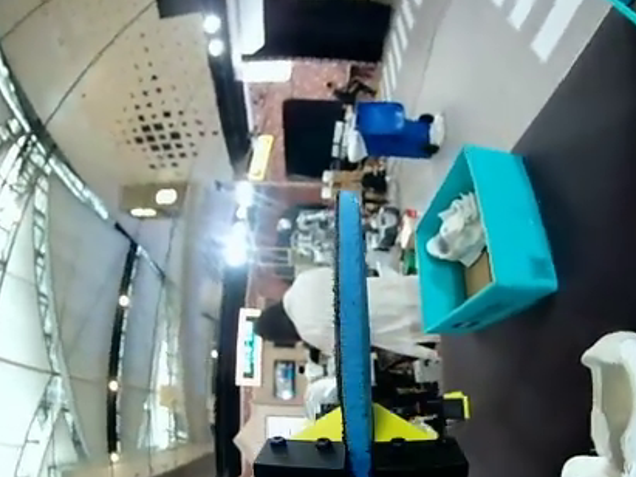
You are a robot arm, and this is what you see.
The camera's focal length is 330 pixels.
distance from camera to point (112, 120) in m?
5.9 m.

In terms of distance to the camera, which is greater: point (454, 132) or point (607, 389)?
Point (454, 132).

How far away does point (215, 146) sit from the point where this was shot in m?
6.9 m.

Taking point (531, 92) as the reference, how far behind it is point (161, 383) in depth in m?
4.2 m.

Say the depth of point (386, 62). Use m.
5.9 m.

So how far is point (386, 62) from point (161, 383) in m?
8.0 m.

